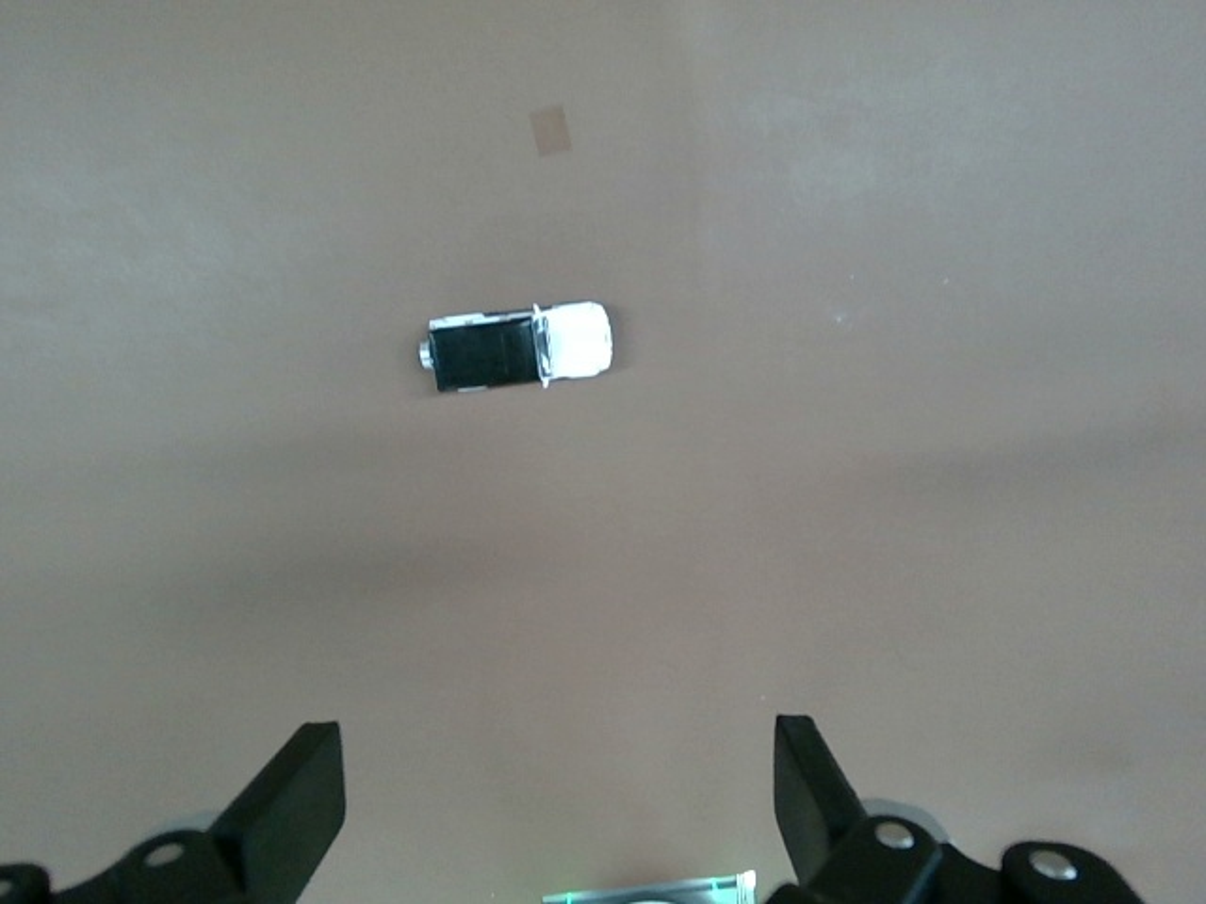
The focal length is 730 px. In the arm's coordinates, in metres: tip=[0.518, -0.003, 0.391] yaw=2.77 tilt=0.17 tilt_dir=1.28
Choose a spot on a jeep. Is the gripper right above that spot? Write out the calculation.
Jeep: pixel (519, 349)
Going straight down, the gripper lands at: (587, 408)
Error right in the picture ≈ -0.046 m
Error up in the picture ≈ 0.049 m
Picture right, in the arm's axes = (cos(yaw), sin(yaw)) = (cos(2.77), sin(2.77)) = (-0.932, 0.363)
Picture up, in the arm's axes = (-sin(yaw), cos(yaw)) = (-0.363, -0.932)
Move = error right × picture right + error up × picture up = -0.046 × (-0.932, 0.363) + 0.049 × (-0.363, -0.932) = (0.025, -0.062) m
Target = tip + move = (0.518, -0.003) + (0.025, -0.062) = (0.543, -0.065) m
Distance to move = √(0.025² + (-0.062)²) = 0.067 m
Lined up (within 0.02 m)? 0.067 ≥ 0.02, so no
